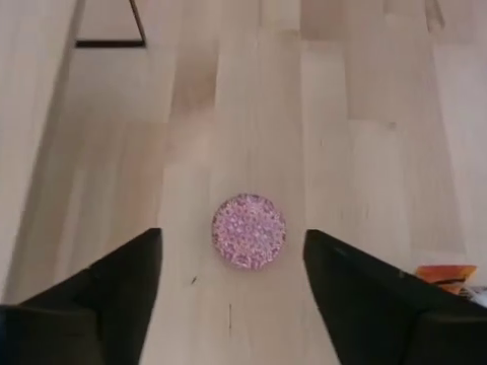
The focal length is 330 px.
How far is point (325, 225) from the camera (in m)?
0.309
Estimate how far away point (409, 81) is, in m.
0.350
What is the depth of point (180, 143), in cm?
34.6
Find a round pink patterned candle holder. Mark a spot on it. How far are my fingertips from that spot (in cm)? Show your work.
Where the fingertips would meet: at (232, 243), depth ≈ 11.0 cm
Round pink patterned candle holder: at (250, 227), depth ≈ 30.9 cm
Forward = object depth - fingertip depth = 30.9 - 11.0 = 19.9 cm
Right of the fingertips ≈ 3.5 cm
Down from the fingertips ≈ 2.0 cm
Total distance = sqrt(forward^2 + right^2 + down^2) = sqrt(19.9^2 + 3.5^2 + 2.0^2) = 20.3 cm
